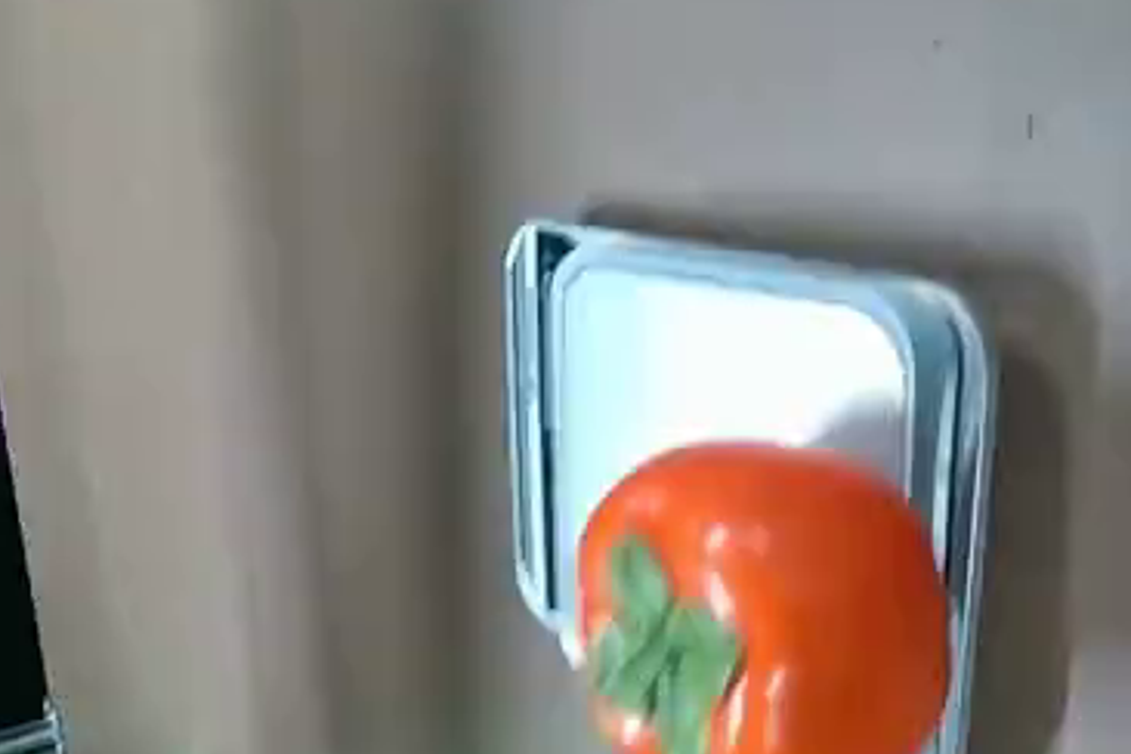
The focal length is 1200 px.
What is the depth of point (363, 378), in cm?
56.8
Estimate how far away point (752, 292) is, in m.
0.303
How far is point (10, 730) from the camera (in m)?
1.378
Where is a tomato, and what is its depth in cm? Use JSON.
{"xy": [758, 579], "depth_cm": 22.9}
